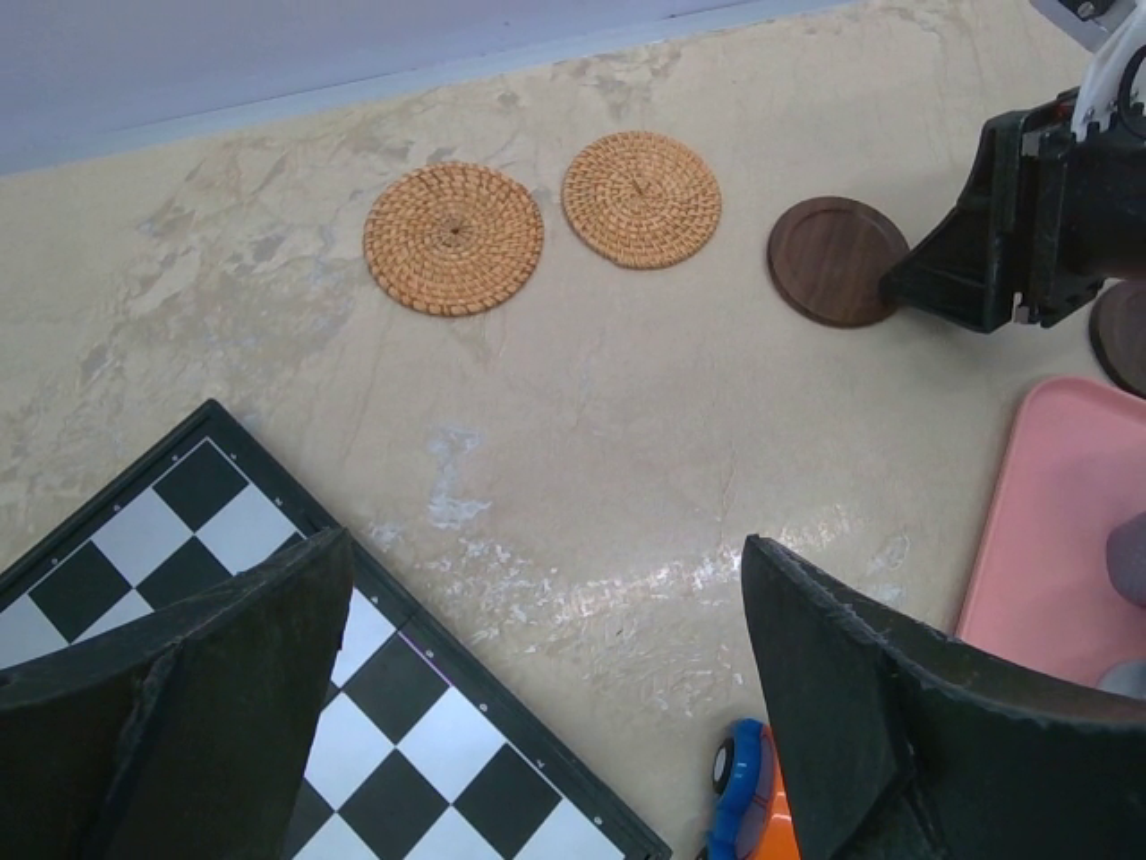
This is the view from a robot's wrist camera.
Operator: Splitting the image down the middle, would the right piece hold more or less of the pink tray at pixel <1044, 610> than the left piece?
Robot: more
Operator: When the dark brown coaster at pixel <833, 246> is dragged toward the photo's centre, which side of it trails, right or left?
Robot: right
